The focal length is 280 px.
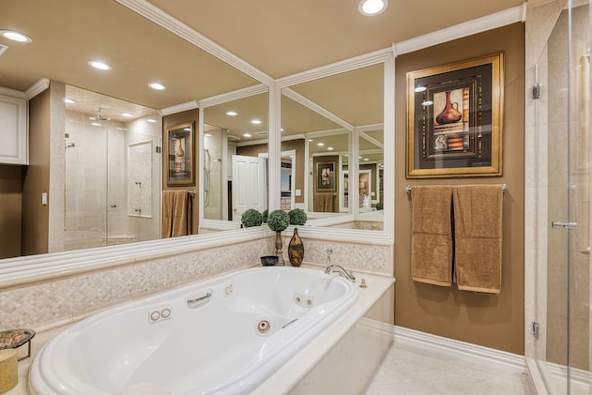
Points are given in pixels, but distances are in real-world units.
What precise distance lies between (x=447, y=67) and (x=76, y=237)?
104 inches

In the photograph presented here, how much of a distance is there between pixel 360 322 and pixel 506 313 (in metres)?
1.13

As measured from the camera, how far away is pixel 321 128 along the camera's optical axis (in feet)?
9.51

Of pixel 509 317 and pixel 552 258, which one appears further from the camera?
pixel 509 317

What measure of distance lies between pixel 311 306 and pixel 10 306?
5.47ft

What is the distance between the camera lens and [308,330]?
1255 millimetres

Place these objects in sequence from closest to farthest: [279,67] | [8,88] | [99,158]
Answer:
[8,88], [99,158], [279,67]

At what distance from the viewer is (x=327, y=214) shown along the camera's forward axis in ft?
9.13

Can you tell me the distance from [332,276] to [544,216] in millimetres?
1385

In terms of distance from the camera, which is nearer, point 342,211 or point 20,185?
point 20,185

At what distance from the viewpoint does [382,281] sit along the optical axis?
2147 mm

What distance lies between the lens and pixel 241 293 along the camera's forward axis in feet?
6.89

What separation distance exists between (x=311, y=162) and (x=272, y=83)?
0.92 metres

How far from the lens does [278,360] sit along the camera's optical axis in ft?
3.41

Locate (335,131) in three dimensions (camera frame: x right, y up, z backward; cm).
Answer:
(40, 67, -282)

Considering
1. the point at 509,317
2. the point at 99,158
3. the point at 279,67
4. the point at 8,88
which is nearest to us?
the point at 8,88

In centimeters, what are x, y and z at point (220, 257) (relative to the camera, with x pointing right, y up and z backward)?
(-60, -48, -220)

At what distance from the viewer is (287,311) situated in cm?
216

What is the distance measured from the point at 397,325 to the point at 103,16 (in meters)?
2.92

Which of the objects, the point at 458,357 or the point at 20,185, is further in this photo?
the point at 458,357

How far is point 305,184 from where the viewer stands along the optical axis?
116 inches

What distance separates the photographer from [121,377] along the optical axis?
133 cm

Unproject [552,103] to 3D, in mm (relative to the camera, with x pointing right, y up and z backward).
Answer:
(1445, 531, -1567)
